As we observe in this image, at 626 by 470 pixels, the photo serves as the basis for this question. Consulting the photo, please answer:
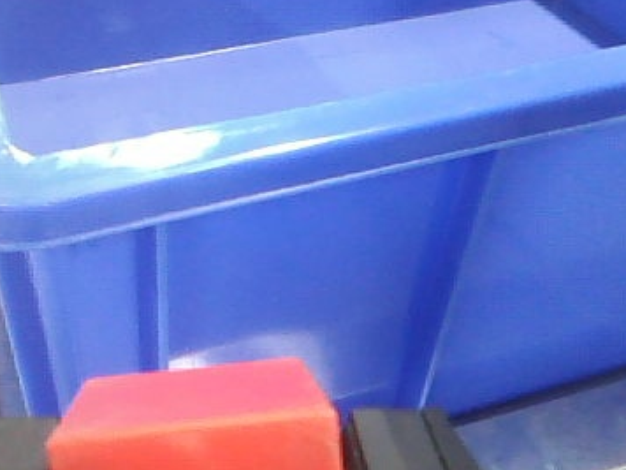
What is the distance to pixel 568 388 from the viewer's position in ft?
1.22

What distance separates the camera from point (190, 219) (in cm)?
22.9

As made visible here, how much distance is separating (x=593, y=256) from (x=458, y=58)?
0.966 ft

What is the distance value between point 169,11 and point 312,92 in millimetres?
103

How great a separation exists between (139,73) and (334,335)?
1.023 feet

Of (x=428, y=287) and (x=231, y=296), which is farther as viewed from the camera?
(x=428, y=287)

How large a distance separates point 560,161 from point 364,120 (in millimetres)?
80

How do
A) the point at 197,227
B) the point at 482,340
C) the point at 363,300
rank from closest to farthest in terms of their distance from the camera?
the point at 197,227 → the point at 363,300 → the point at 482,340

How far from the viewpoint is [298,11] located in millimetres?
583

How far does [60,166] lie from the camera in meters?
0.20

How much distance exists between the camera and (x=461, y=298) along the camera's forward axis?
0.31 meters

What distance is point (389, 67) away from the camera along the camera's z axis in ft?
1.89

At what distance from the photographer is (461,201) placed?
272 mm

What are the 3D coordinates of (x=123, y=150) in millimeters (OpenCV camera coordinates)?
(-46, -21, 206)

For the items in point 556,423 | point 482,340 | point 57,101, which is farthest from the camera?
point 57,101

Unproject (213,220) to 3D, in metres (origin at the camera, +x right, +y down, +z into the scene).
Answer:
(-0.027, -0.004, 0.234)

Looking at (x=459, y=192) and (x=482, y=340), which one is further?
(x=482, y=340)

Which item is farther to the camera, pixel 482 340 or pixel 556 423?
pixel 556 423

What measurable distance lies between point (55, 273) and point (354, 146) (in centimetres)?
8.6

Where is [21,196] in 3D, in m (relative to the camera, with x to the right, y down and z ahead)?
(-0.065, -0.009, 0.190)

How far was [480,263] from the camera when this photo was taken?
29.8 cm

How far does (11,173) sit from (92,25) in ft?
1.16

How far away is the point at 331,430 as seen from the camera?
0.332ft
